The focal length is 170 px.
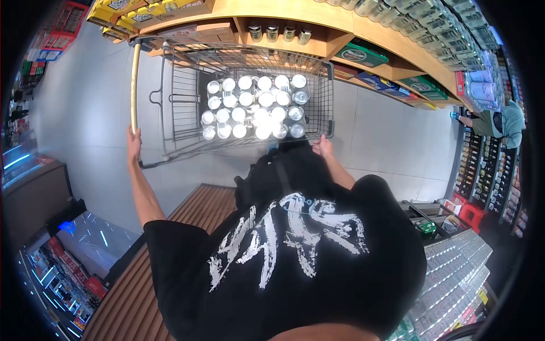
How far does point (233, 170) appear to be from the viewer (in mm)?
1399

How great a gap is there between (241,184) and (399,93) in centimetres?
138.9

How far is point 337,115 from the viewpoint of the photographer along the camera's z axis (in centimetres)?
129.2

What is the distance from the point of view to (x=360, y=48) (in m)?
0.643

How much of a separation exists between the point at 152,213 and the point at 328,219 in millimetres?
422

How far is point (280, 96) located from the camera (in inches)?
24.11

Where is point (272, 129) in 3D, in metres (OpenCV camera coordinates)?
(0.020, -0.150, 0.646)

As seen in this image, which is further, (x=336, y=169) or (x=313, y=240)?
(x=336, y=169)

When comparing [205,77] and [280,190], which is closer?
[280,190]

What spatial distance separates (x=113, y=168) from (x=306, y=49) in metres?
2.024

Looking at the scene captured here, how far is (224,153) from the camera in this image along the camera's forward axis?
51.24 inches

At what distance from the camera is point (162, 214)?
0.390 meters

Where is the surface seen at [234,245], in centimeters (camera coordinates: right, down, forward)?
(-6.3, 14.6, 30.9)

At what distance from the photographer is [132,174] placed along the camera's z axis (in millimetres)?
400

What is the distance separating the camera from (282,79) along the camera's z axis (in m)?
0.590

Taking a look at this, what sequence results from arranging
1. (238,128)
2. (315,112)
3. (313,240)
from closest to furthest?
1. (313,240)
2. (238,128)
3. (315,112)

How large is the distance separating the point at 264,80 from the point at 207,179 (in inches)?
42.10

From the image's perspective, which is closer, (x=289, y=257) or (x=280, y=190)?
(x=289, y=257)

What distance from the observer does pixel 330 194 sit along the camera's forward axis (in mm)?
420

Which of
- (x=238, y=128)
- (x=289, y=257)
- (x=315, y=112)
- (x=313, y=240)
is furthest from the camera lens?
(x=315, y=112)

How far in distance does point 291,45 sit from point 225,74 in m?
0.403

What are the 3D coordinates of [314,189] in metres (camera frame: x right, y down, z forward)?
(0.127, 0.052, 0.450)

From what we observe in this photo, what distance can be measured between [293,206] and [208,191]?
1.058 m
